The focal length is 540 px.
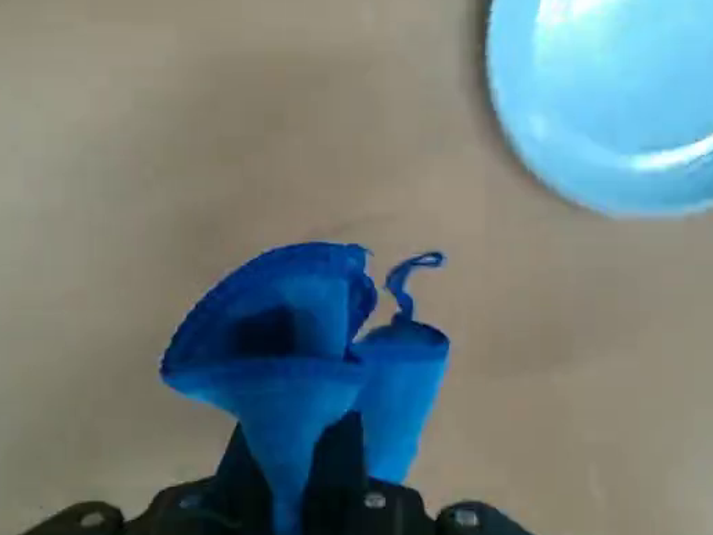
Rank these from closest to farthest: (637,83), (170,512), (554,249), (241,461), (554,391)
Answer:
(170,512) → (241,461) → (637,83) → (554,249) → (554,391)

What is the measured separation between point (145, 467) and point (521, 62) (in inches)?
15.55

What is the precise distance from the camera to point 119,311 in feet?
1.198

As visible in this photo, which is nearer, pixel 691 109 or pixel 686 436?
pixel 691 109

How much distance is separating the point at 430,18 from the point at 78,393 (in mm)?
355

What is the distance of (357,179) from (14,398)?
312 mm

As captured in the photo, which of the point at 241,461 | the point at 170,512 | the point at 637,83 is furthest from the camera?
the point at 637,83

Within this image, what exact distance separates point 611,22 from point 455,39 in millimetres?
82

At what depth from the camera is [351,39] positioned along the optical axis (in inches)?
11.78

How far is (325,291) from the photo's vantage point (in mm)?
142

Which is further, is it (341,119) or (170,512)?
(341,119)

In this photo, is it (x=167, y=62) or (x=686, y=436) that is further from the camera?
(x=686, y=436)

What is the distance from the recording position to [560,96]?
0.303 meters

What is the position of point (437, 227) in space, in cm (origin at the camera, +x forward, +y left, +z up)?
(33.9, -5.0, 2.5)

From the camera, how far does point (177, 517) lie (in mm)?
95

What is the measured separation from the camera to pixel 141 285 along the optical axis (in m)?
0.357

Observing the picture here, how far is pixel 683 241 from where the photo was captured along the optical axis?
1.117ft

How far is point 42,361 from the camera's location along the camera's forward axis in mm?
382

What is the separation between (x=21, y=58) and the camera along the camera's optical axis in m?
0.303

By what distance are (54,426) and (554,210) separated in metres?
0.398

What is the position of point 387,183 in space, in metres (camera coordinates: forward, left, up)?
(0.329, -0.019, 0.052)

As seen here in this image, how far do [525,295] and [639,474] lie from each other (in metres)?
0.182

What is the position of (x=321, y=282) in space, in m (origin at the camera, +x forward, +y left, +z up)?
(0.142, 0.009, -0.004)
